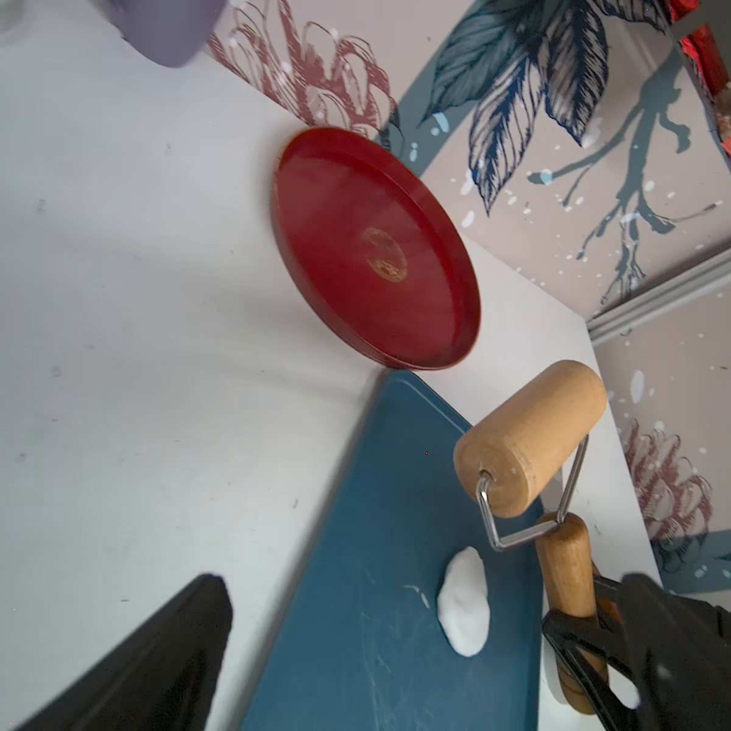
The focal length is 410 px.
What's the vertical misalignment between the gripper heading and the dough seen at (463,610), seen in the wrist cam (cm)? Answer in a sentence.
The dough seen at (463,610) is 25.6 cm down.
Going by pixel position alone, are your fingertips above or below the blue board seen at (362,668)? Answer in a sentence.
The fingertips appear above the blue board seen at (362,668) in the image.
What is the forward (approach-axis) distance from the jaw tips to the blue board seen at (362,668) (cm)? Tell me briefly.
10.4 cm from the fingertips.
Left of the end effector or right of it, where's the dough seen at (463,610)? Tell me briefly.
From what I can see, right.
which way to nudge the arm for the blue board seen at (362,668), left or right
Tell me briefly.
My answer: left.
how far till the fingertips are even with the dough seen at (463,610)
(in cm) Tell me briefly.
16.2 cm forward.
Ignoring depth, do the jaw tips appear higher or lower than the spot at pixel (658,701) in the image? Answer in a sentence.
In the image, the jaw tips appear higher than the spot at pixel (658,701).
